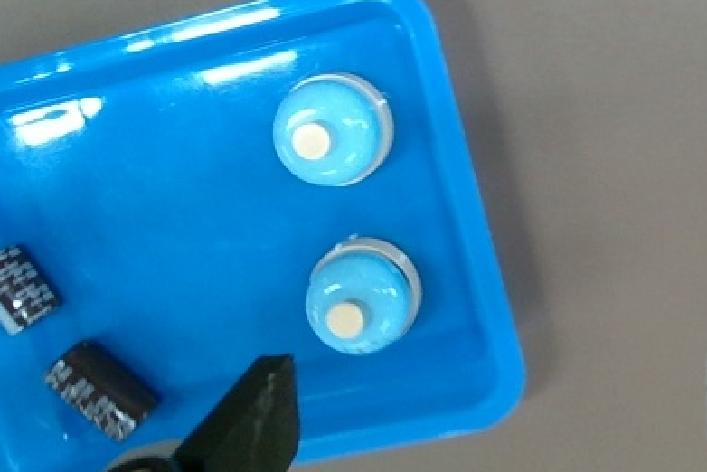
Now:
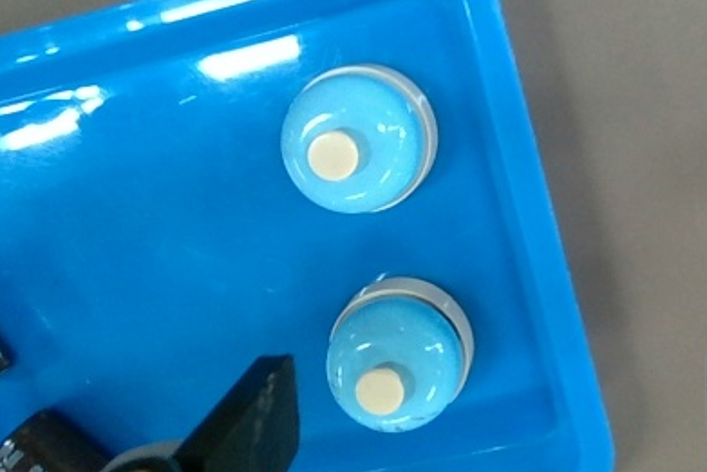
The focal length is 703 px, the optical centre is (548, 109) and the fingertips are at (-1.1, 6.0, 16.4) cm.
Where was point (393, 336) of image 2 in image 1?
[357, 280]
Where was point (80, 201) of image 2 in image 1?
[109, 180]
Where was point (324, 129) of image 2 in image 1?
[304, 121]
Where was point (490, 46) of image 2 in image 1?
[430, 61]
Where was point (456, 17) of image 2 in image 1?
[406, 38]
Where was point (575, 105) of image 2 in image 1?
[499, 107]
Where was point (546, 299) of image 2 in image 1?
[471, 252]
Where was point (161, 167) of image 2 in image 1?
[173, 152]
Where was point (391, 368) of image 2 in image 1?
[355, 303]
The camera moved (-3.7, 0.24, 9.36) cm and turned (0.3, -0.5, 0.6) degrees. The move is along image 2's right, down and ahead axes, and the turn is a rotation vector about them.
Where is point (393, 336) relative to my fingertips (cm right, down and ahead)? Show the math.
Same point in image 1: (357, 280)
Lens distortion: small
Corrected for the turn = (357, 280) rotated by (-0.3, 0.5, -0.6) degrees = (365, 285)
Disparity in y = 285 - 336 = -51 px
Pixels from centre = 285 - 109 = 176 px
Depth = (focal length × move down - pixels from centre × move ahead) / disparity = (703 × 0.24 - 176 × 9.36) / (-51) = (168.72 - 1647.36) / (-51) = -1478.64 / (-51) = 29.0 cm
Right of the camera = (x - centre x) × depth / focal length = (393 - 548) × 29.0 / 703 = -6.4 cm
Down from the camera = (y - centre y) × depth / focal length = (336 - 109) × 29.0 / 703 = 9.4 cm
Offset = (right, down, depth) - fingertips = (-6.4, 9.4, 29.0) - (-1.1, 6.0, 16.4) = (-5.3, 3.4, 12.6) cm
Between the fingers? no
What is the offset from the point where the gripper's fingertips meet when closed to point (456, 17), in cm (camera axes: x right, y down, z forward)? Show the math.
Same point in image 1: (406, 38)
Lens distortion: small
Corrected for the turn = (406, 38) rotated by (-0.3, 0.5, -0.6) degrees = (412, 43)
Disparity in x = 412 - 456 = -44 px
Pixels from centre = 412 - 548 = -136 px
Depth = (focal length × move right - pixels from centre × move ahead) / disparity = (703 × (-3.7) - (-136) × 9.36) / (-44) = (-2601.1 - (-1272.96)) / (-44) = -1328.14 / (-44) = 30.2 cm
Right of the camera = (x - centre x) × depth / focal length = (456 - 548) × 30.2 / 703 = -4.0 cm
Down from the camera = (y - centre y) × depth / focal length = (17 - 109) × 30.2 / 703 = -4.0 cm
Offset = (right, down, depth) - fingertips = (-4.0, -4.0, 30.2) - (-1.1, 6.0, 16.4) = (-2.9, -10.0, 13.8) cm
Between the fingers? no
